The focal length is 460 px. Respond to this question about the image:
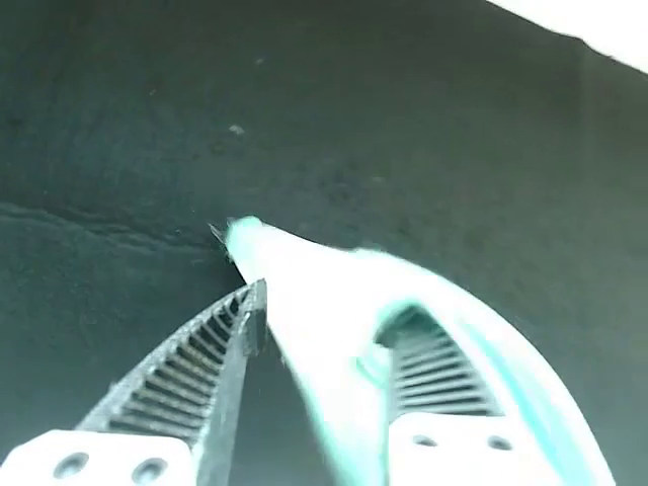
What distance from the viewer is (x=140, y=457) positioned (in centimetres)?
7.0

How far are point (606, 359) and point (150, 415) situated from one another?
0.996 feet

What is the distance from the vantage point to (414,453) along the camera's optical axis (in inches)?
2.95

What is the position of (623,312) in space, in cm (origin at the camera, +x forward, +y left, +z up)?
(30.8, -20.1, -4.6)

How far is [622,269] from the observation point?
322mm

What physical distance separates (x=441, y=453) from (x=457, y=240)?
0.280 metres

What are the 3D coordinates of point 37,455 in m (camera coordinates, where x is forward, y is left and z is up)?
(0.071, 0.044, -0.033)

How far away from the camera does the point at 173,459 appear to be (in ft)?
0.234

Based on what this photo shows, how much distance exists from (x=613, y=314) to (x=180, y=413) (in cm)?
31.3

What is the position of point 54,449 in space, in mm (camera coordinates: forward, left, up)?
(72, 42, -32)

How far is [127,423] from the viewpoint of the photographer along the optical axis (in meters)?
0.083

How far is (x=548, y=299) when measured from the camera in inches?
12.47

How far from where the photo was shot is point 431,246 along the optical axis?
0.339 meters

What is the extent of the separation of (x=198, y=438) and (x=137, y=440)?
12 millimetres

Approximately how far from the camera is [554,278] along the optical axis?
32.3cm

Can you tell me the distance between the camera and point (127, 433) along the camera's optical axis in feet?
0.265
